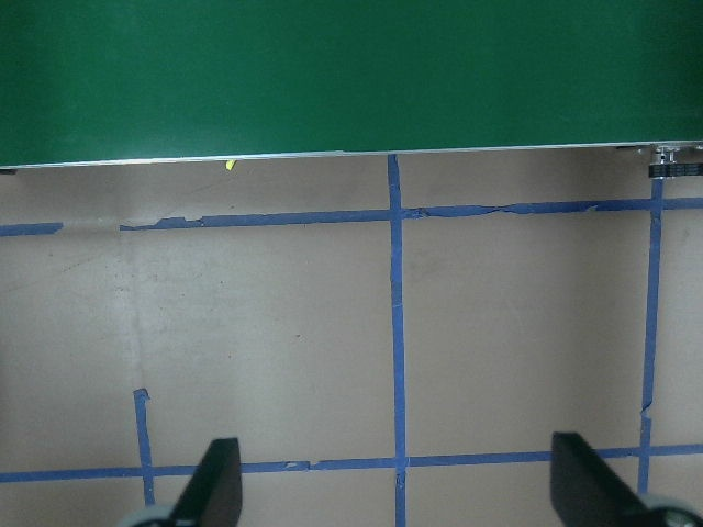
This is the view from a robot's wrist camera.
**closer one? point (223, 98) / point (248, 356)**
Point (223, 98) sits closer.

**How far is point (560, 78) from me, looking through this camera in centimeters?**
It's about 38.0 cm away.

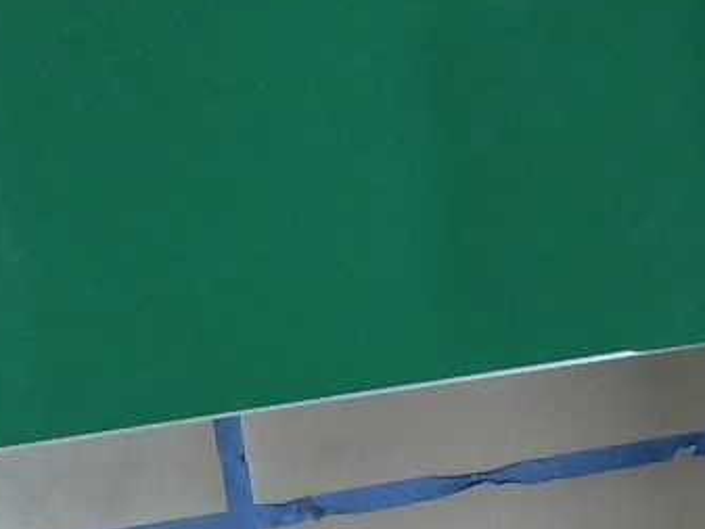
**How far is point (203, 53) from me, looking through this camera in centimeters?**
It's about 29.8 cm away.

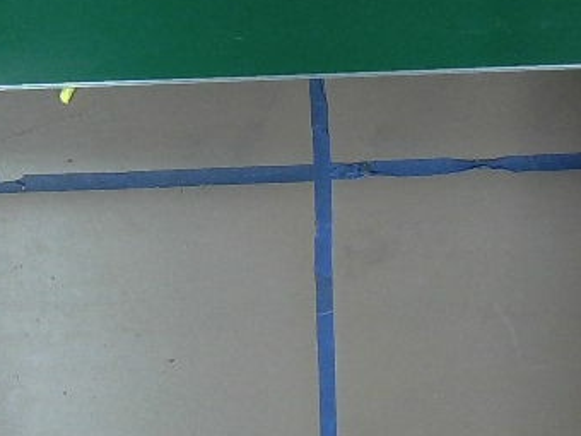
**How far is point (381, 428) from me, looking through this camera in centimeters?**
It's about 48.6 cm away.

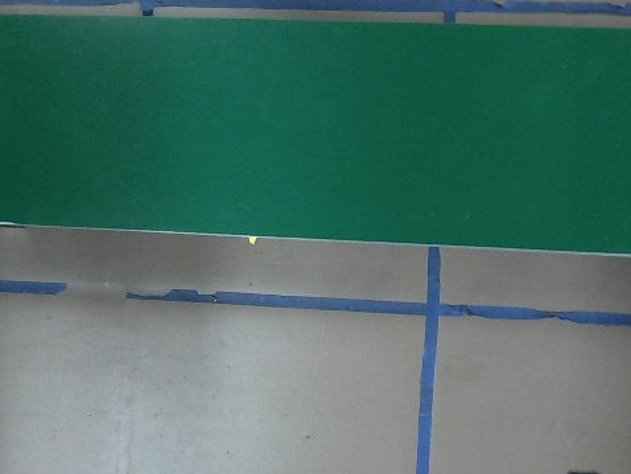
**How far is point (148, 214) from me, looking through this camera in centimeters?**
It's about 43.0 cm away.

